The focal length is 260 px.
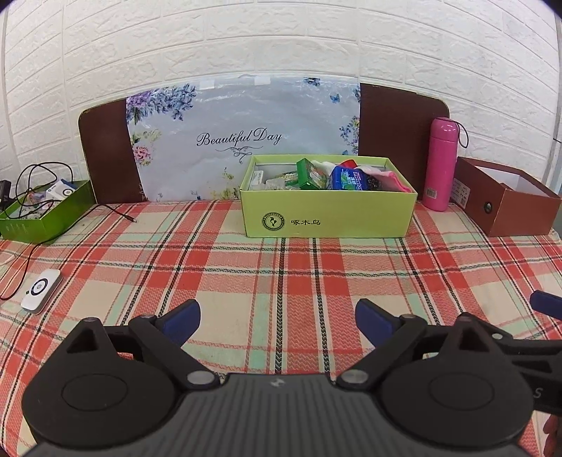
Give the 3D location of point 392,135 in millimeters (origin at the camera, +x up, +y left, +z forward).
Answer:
(211, -236, 470)

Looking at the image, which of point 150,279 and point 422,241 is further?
point 422,241

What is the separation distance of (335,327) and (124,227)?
0.440 metres

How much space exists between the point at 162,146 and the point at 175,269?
287 millimetres

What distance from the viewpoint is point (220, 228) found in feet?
1.495

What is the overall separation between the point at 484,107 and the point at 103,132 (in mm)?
908

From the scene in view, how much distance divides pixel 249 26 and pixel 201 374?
21.34 inches

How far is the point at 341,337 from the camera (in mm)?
277

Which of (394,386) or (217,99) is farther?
(217,99)

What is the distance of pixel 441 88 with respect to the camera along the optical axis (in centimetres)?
41.5

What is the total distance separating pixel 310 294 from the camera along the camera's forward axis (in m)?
0.332

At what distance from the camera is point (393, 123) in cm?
45.6

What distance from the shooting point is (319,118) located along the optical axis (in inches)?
18.18

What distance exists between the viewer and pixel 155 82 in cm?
43.8

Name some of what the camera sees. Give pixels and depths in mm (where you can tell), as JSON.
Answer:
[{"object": "blue mint pack", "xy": [346, 178], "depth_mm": 384}, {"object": "green packet", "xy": [309, 174], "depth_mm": 425}, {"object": "floral bag", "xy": [242, 141], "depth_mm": 495}, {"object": "pink cloth", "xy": [393, 179]}, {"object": "lime green box", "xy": [328, 214], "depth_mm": 399}]

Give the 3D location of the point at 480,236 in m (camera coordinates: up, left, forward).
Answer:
(0.003, -0.408, 0.408)

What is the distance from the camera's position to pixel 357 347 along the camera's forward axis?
0.264m

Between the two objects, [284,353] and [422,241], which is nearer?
[284,353]
